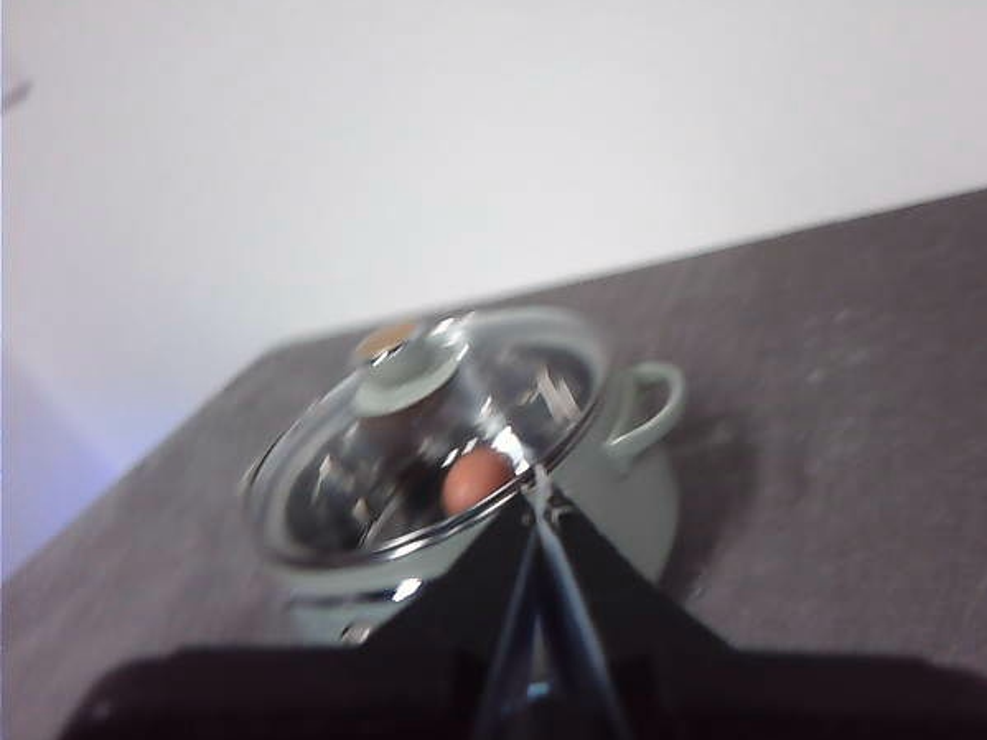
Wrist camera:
The brown egg is, relative to the gripper in this image, on the left.
Side of the lid the gripper is on (as seen in the image): right
